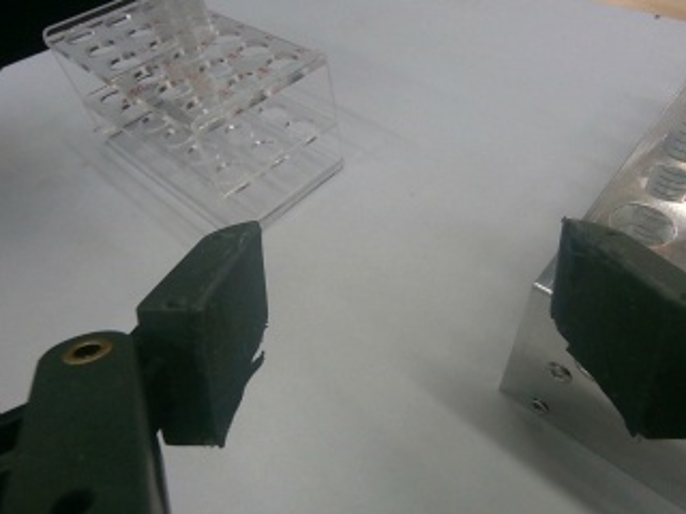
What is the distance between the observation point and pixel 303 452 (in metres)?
0.182

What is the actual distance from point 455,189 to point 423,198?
0.020 metres

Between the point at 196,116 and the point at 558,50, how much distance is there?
11.06 inches

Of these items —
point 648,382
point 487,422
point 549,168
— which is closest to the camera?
point 648,382

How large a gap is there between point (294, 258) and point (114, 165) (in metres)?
0.152

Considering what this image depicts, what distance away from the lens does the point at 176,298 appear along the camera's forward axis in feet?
0.243

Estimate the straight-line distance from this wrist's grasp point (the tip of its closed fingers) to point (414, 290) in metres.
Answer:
0.113

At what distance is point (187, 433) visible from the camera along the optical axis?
0.249ft

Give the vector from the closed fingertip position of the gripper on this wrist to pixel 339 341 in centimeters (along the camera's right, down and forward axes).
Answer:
(-1.8, 3.1, 9.8)

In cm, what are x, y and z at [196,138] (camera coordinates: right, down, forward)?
(-6.3, -5.1, 20.5)

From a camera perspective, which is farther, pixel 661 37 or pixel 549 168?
pixel 661 37

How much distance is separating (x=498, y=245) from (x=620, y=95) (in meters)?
0.163

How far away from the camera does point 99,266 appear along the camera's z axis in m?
0.258

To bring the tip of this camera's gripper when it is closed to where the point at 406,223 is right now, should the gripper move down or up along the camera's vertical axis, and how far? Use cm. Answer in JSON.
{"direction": "up", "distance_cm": 2.4}

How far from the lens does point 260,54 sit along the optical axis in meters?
0.239

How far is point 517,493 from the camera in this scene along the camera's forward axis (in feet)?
0.530

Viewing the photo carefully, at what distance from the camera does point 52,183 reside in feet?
1.015

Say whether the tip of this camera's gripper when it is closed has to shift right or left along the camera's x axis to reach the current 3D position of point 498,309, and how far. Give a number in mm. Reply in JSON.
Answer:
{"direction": "right", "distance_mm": 54}

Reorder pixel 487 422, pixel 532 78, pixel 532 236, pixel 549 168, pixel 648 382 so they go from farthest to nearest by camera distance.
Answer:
pixel 532 78 > pixel 549 168 > pixel 532 236 > pixel 487 422 > pixel 648 382

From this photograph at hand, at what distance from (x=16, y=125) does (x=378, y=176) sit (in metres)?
0.278

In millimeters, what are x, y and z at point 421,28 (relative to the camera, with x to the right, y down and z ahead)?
(66, -192, 387)

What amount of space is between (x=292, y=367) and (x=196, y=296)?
0.138 m

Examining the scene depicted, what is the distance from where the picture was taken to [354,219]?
25.6 cm

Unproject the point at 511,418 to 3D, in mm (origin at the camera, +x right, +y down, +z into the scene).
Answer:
(66, 64, 178)

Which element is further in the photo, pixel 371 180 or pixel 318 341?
pixel 371 180

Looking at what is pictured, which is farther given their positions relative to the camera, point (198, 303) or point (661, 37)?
point (661, 37)

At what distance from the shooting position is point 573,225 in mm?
93
